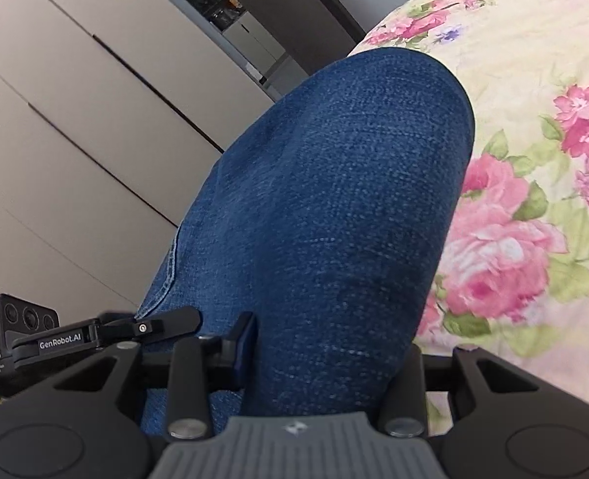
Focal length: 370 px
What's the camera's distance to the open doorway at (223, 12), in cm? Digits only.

393.5

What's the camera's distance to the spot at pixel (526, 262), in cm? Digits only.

29.2

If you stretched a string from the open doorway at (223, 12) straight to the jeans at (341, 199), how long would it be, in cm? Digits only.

486.0

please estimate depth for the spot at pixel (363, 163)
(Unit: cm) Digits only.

9.7

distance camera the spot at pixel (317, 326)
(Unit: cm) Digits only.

8.5

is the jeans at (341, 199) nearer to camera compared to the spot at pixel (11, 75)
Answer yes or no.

yes

